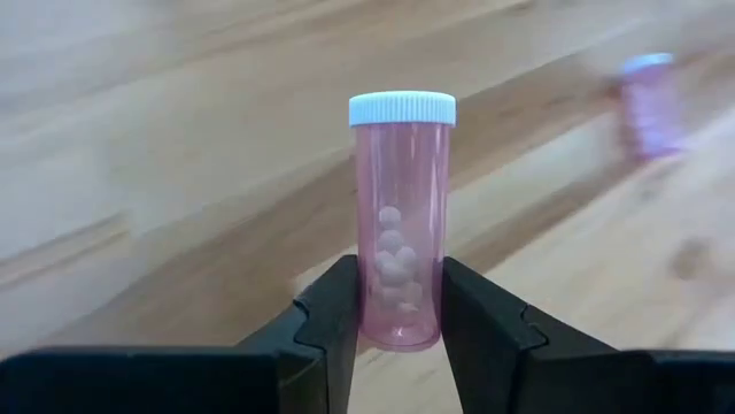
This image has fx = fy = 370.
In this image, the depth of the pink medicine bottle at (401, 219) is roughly 4 inches.
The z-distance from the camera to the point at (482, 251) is 8 inches.
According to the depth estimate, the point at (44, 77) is 6 inches from the camera.
